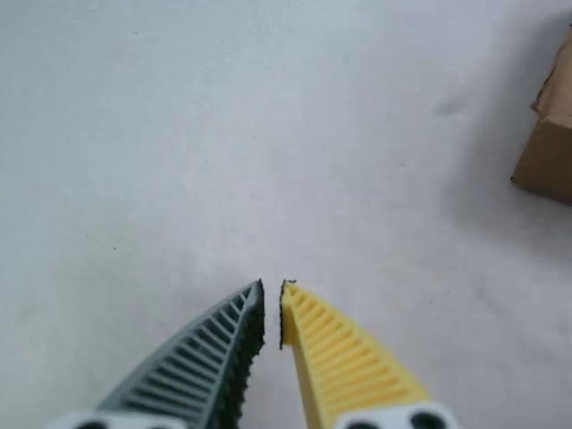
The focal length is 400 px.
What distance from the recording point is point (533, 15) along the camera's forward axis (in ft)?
0.830

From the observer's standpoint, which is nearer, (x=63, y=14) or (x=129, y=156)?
(x=129, y=156)

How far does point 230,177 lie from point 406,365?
12.6cm

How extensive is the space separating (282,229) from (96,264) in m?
0.094

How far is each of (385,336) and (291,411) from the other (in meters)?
0.047

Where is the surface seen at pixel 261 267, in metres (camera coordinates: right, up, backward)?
(-0.011, -0.025, -0.186)

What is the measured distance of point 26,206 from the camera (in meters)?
0.228

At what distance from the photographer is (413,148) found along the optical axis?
21.1 centimetres

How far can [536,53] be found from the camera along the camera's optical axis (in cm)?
23.4

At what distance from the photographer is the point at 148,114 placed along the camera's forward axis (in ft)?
0.839

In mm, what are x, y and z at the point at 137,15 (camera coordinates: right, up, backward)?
(-118, 158, -322)

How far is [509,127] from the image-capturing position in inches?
8.25

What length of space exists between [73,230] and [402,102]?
193mm

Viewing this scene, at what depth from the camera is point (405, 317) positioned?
16.5 cm

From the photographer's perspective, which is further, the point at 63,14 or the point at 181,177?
the point at 63,14

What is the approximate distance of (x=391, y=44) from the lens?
0.257 meters

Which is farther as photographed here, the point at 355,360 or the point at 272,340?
the point at 272,340
